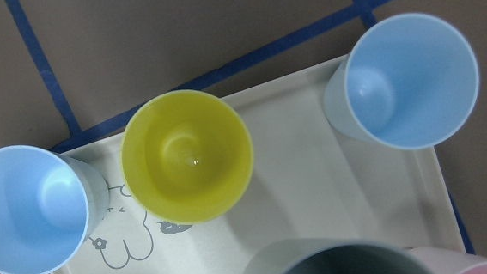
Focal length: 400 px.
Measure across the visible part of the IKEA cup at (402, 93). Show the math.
Real span ≈ 7.7 cm
Edge pixels: (367, 141), (451, 26)
Span in pixels = √((451 − 367)² + (141 − 26)²) = 142 px
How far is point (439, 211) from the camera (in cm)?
30.9
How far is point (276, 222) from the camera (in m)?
0.31
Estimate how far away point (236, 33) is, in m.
0.30
